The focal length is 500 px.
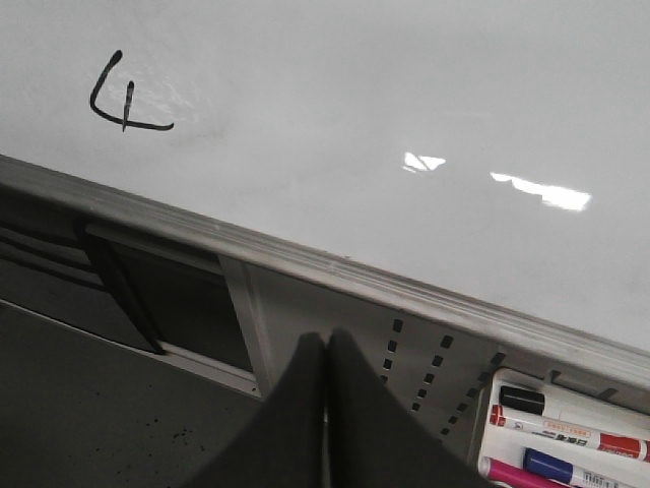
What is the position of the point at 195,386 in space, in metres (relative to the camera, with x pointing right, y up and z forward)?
(-0.292, -0.335, 1.093)

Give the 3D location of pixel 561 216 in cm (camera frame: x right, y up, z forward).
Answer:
(11.4, 0.9, 24.7)

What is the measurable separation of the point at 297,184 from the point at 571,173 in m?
0.140

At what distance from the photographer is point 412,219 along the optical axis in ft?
0.875

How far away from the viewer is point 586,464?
1.219 ft

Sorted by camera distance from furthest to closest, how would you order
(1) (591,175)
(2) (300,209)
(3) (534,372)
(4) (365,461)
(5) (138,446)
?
(5) (138,446)
(3) (534,372)
(2) (300,209)
(1) (591,175)
(4) (365,461)

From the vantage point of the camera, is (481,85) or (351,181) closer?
(481,85)

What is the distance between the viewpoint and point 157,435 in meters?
1.034

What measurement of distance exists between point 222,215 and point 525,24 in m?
0.188

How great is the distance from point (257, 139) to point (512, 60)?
138mm

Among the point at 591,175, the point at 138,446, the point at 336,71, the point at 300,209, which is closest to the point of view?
the point at 591,175

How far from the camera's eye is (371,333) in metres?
0.432

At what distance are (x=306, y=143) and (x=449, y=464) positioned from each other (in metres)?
0.225

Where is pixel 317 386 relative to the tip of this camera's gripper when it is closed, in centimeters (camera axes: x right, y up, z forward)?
(-0.3, 0.5, -2.9)

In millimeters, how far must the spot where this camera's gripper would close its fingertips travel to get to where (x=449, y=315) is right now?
163

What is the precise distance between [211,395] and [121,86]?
2.988 ft

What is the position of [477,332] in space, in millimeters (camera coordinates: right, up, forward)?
(79, -53, 264)

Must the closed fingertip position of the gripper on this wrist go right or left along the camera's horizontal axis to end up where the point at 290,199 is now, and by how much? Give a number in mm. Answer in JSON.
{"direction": "left", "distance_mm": 22}

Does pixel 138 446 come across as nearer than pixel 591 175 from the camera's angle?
No

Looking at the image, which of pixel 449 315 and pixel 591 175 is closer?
pixel 591 175

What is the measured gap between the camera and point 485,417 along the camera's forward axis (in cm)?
38.6

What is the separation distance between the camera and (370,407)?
81mm

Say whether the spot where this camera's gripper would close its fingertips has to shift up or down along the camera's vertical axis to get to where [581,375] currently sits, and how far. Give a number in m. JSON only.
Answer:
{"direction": "down", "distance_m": 0.044}

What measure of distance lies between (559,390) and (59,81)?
40.8 cm

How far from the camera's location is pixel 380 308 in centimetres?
27.8

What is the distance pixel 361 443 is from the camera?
0.071 m

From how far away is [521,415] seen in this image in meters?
0.383
